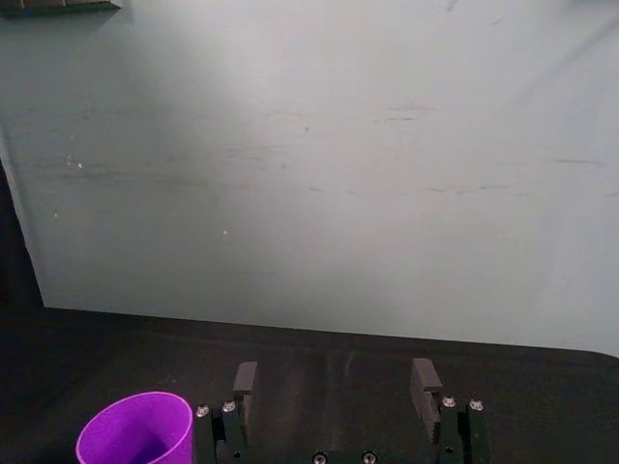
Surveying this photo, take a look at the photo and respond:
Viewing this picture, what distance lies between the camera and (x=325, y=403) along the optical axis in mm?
360

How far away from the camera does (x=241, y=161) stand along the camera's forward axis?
0.750 meters

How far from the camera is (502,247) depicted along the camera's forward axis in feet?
2.341

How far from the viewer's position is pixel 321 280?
2.604 feet

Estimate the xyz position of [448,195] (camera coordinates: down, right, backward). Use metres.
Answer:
(-0.068, 0.257, -0.703)

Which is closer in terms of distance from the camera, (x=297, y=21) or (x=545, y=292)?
(x=297, y=21)

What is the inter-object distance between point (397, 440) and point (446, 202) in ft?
1.597

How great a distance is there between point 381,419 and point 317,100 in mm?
543

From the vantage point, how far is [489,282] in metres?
0.738

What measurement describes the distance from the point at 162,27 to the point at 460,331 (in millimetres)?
831

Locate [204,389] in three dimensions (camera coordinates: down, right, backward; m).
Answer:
(0.158, -0.105, -0.382)

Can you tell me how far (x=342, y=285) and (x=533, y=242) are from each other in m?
0.369

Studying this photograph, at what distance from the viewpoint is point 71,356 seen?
1.436 ft

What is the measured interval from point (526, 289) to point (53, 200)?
1.016m

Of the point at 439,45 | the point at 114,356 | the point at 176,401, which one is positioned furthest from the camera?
the point at 439,45

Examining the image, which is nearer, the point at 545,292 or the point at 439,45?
the point at 439,45

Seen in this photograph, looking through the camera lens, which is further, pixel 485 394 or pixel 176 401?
pixel 485 394

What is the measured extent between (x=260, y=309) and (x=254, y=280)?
70 mm

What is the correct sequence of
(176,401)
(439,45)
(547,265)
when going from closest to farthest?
(176,401)
(439,45)
(547,265)

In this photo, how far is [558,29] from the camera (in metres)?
0.602

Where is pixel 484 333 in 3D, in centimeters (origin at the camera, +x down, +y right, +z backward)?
(20.5, 35.6, -77.1)

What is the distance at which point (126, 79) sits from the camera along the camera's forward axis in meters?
0.744

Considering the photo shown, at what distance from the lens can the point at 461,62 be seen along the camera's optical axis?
0.637 meters
